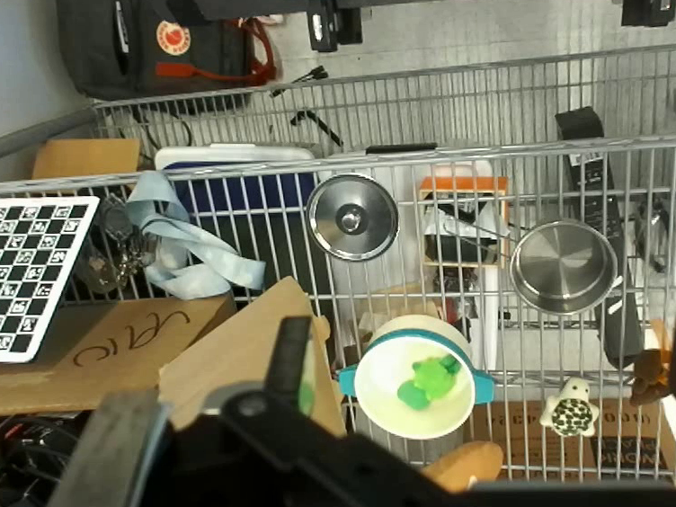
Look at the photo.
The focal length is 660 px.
Question: How much distance separates the camera from the point at (x=455, y=272) (cm)? A rough figure will do. Spell it out.
Answer: One hundred twelve centimetres.

Question: What distance separates the point at (x=66, y=371) from the camera (cm)? A rough figure will do. Spell it out.
Answer: Sixty-six centimetres.

Question: I'd like the distance from the camera to the point at (x=609, y=52). I need it in cm. A rough figure will do. Spell it out.
Answer: One hundred fifteen centimetres.

Question: From the camera's point of view, is the point at (x=448, y=458) more than 100 centimetres away?
Answer: No.

Question: Guess how far the point at (x=286, y=93) is from the lens. I need it in cm. A rough figure will do. Spell it out.
Answer: One hundred thirty-nine centimetres.

Question: Work out how far the point at (x=48, y=22) is from the camera's viewpoint. I need it in cm. A rough figure will do. Spell it out.
Answer: One hundred thirty-nine centimetres.

Question: How far away does the point at (x=348, y=146) sit from the point where this was shot (cm)? A rough figure will do. Spell it out.
Answer: One hundred thirty-eight centimetres.

